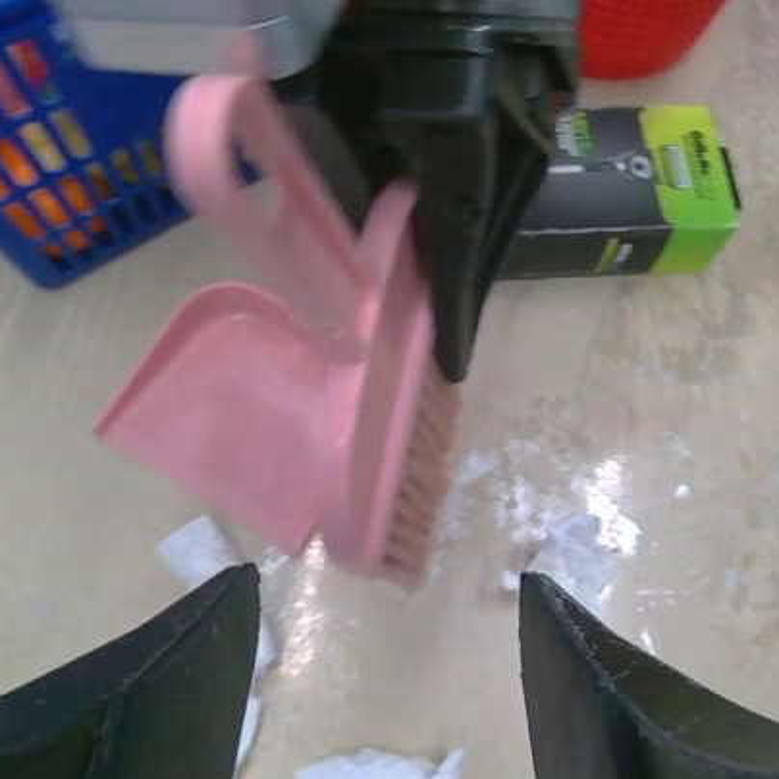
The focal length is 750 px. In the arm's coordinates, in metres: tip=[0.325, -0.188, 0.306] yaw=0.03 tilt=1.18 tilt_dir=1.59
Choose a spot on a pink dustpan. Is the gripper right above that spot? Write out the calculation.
Pink dustpan: pixel (297, 405)
Going straight down, the gripper lands at: (393, 683)
Offset right in the picture ≈ -0.062 m
Offset up in the picture ≈ 0.167 m
Picture right, in the arm's axes = (cos(yaw), sin(yaw)) = (cos(0.03), sin(0.03)) = (1.000, 0.030)
Picture up, in the arm's axes = (-sin(yaw), cos(yaw)) = (-0.030, 1.000)
Move = offset right × picture right + offset up × picture up = -0.062 × (1.000, 0.030) + 0.167 × (-0.030, 1.000) = (-0.067, 0.165) m
Target = tip + move = (0.325, -0.188) + (-0.067, 0.165) = (0.258, -0.023) m
Distance to move = √((-0.067)² + 0.165²) = 0.178 m
Lined up (within 0.02 m)? 0.178 ≥ 0.02, so no
